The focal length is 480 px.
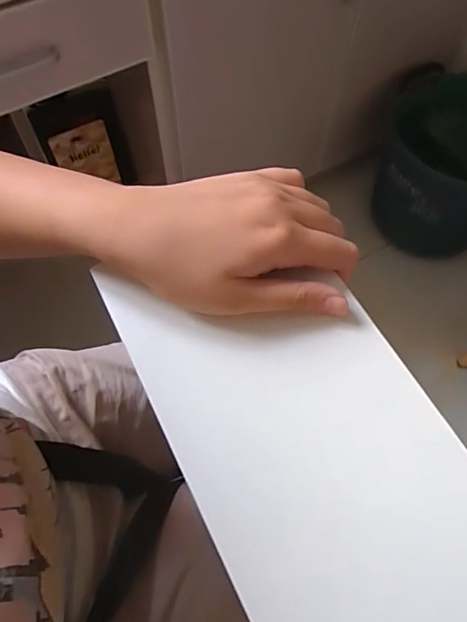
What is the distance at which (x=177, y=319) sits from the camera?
0.911 ft

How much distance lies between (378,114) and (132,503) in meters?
1.00

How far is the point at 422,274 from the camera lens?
114.9 cm

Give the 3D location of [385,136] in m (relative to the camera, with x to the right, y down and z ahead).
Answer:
(0.366, -0.421, 1.135)

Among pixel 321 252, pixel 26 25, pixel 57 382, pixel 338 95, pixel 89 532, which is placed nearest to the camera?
pixel 321 252

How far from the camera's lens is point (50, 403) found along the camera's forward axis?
0.48 m

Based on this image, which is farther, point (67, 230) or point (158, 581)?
point (158, 581)

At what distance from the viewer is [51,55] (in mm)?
613

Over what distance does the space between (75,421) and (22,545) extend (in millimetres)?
208

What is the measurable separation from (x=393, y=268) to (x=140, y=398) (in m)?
0.85

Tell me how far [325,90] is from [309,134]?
115 millimetres

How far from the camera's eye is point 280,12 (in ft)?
2.58

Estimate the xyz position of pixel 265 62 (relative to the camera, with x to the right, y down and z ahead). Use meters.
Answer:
(0.062, -0.480, 0.902)

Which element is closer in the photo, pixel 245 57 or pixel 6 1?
pixel 6 1

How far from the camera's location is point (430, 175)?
1.06 m

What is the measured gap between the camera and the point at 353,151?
1171 mm

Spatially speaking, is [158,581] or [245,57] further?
[245,57]

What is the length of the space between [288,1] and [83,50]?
358mm

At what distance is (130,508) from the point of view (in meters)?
0.51

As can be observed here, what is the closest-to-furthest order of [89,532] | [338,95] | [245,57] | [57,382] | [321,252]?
[321,252] < [89,532] < [57,382] < [245,57] < [338,95]

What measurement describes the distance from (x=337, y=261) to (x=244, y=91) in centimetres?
82.2

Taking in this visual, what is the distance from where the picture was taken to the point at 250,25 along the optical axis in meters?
0.81

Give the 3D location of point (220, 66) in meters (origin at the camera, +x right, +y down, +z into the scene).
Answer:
(-0.025, -0.470, 0.900)
